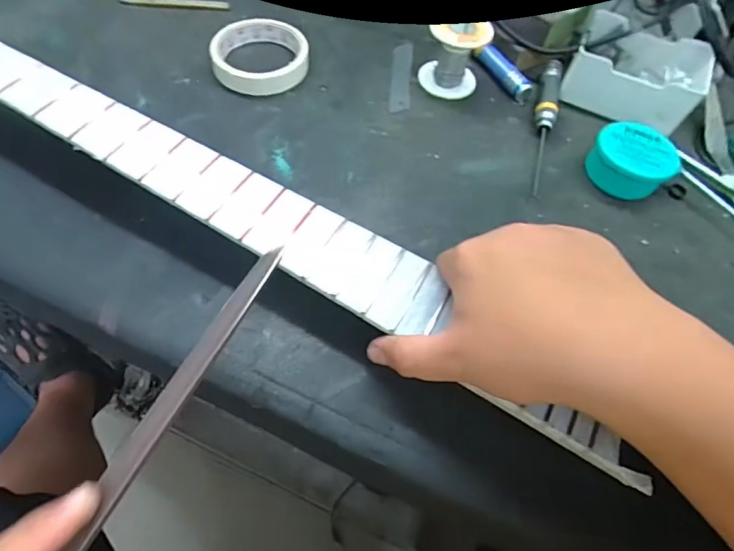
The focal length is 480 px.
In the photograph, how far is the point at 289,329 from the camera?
325 mm

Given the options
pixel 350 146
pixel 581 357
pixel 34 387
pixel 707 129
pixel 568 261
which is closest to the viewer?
pixel 581 357

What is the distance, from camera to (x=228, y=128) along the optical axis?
405mm

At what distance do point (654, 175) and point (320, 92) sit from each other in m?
0.29

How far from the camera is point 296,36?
46.1 centimetres

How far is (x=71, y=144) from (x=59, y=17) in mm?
236

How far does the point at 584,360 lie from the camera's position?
0.758 feet

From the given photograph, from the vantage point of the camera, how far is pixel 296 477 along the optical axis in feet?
3.16

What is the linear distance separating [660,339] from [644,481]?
104 millimetres

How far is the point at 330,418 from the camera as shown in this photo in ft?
0.98

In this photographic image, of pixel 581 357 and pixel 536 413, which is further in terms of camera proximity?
pixel 536 413

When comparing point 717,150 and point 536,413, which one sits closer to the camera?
point 536,413

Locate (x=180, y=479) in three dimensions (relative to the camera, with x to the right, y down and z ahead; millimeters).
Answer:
(-371, 404, 931)

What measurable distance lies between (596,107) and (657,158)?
90 mm

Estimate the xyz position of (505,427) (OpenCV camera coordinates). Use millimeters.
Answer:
(82, 92, 300)

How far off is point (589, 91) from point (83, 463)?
0.76 m

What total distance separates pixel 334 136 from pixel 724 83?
0.42m

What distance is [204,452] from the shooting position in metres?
0.96

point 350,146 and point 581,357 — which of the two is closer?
point 581,357

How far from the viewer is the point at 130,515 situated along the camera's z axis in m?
0.88

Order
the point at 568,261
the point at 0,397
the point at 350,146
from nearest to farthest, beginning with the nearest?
the point at 568,261 < the point at 350,146 < the point at 0,397

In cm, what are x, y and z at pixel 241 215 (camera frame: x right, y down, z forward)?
(-15.5, -7.3, 57.9)

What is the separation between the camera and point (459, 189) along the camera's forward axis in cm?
40.4
